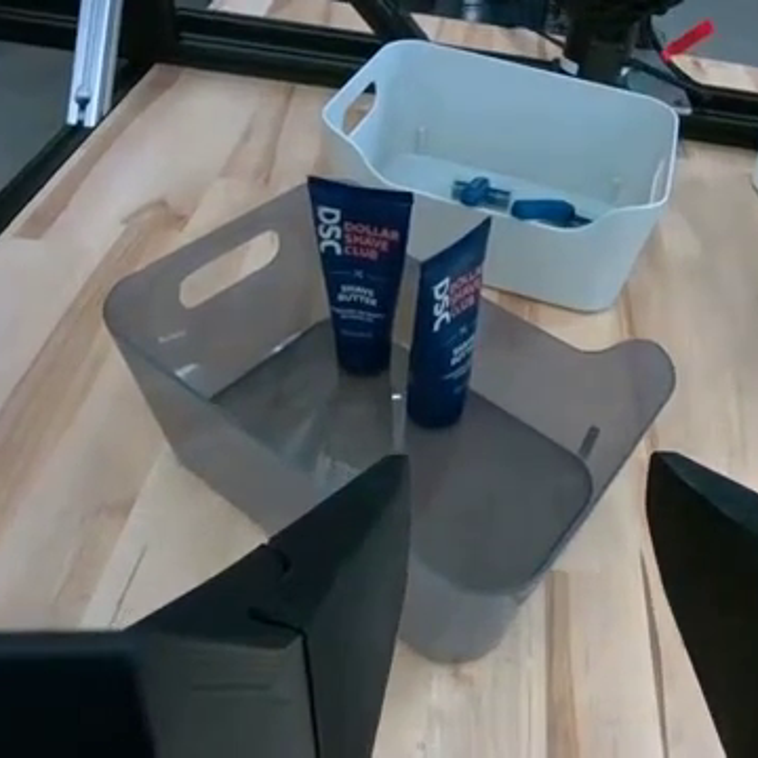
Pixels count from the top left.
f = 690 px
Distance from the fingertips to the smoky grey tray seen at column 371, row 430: 9.0 inches.
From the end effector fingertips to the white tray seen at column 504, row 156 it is 16.2 inches.
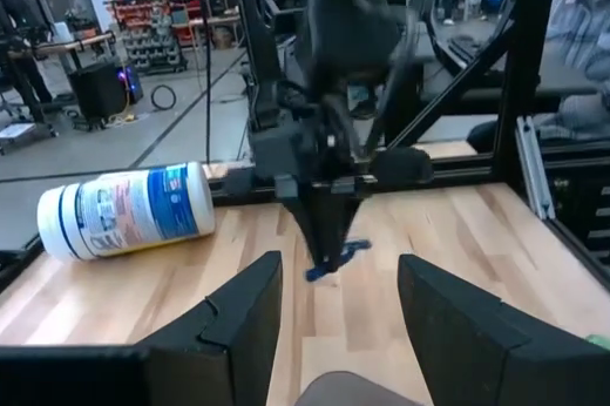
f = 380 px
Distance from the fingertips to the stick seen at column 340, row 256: 9.5 inches.
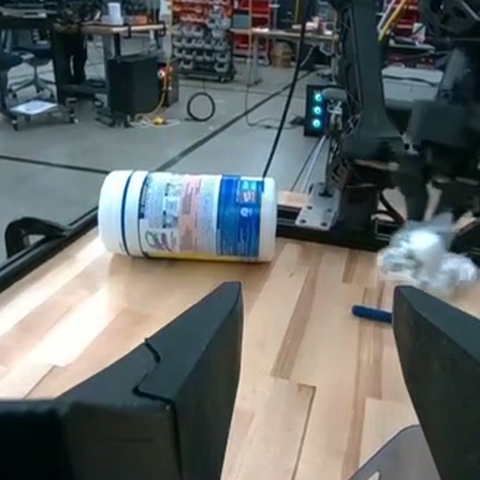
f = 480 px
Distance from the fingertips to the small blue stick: 16.9 inches.
